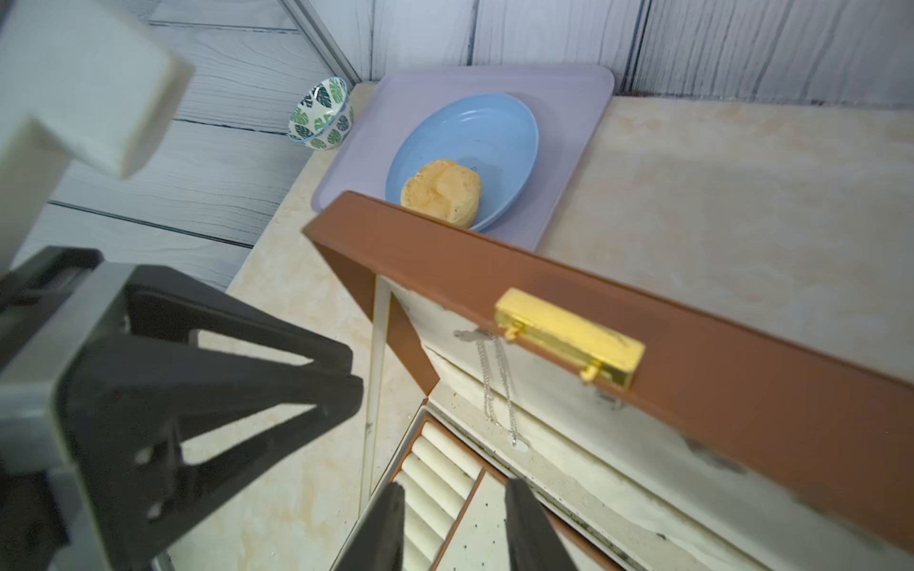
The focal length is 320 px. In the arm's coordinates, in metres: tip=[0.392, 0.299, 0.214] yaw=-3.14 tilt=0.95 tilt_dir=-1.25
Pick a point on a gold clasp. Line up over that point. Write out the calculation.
Gold clasp: pixel (569, 336)
Spot straight below the gripper: (536, 471)
Offset right in the image ≈ 0.039 m
Offset up in the image ≈ 0.031 m
Image right, in the arm's axes = (cos(yaw), sin(yaw)) = (cos(-3.14), sin(-3.14)) = (-1.000, -0.002)
Image up, in the arm's axes = (-sin(yaw), cos(yaw)) = (0.002, -1.000)
Move = offset right * image right + offset up * image up = 0.039 * (-1.000, -0.002) + 0.031 * (0.002, -1.000) = (-0.039, -0.031) m
Target = tip + move = (0.392, 0.299) + (-0.039, -0.031) = (0.353, 0.268) m
Distance to move = sqrt((-0.039)^2 + (-0.031)^2) = 0.050 m
Lined up to begin with (within 0.02 m)? 0.050 >= 0.02, so no
